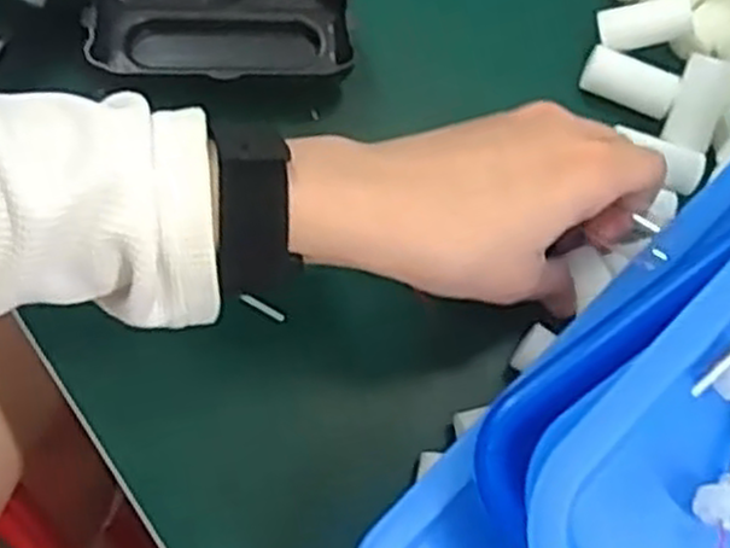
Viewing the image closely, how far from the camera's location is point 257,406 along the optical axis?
0.372m

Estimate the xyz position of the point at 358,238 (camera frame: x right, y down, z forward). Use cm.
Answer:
(-0.2, -1.2, 29.5)

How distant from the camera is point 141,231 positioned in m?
0.272

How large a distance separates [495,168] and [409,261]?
0.137ft

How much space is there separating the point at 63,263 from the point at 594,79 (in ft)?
0.836

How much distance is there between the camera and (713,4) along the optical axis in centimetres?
43.3

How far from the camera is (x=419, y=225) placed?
0.978 ft

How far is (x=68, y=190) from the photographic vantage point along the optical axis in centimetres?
26.7

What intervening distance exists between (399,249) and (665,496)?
119 mm

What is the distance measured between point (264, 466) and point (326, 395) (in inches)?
1.51

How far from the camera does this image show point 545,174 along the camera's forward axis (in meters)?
0.302

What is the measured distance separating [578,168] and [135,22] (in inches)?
8.30

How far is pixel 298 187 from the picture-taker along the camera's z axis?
286 mm

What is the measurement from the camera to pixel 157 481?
1.154ft

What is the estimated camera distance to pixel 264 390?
1.229 ft

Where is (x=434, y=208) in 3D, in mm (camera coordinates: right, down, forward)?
(23, -22, 298)

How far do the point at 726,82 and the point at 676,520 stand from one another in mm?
203

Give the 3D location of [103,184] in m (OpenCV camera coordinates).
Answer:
(-0.078, -0.027, 0.268)
